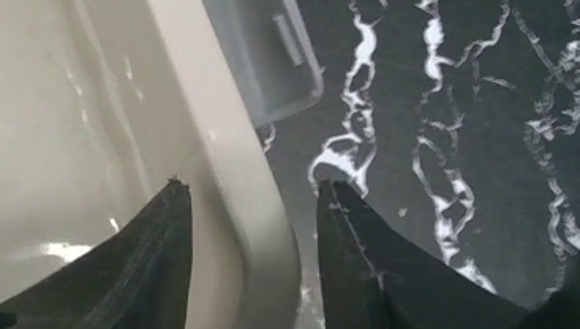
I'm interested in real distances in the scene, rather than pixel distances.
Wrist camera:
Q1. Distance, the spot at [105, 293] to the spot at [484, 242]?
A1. 24.8 cm.

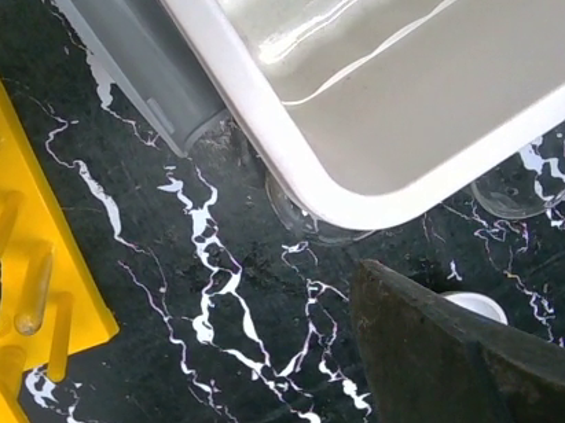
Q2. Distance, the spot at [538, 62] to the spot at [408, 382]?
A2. 13.9 cm.

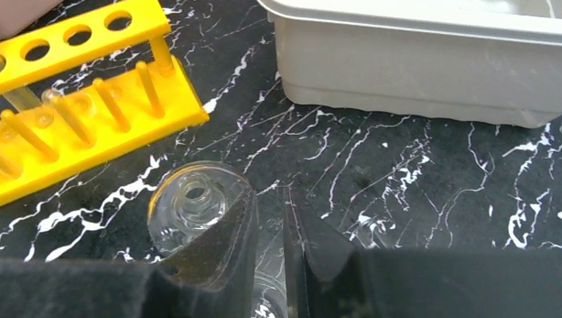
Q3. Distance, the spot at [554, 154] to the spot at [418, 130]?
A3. 12.3 cm.

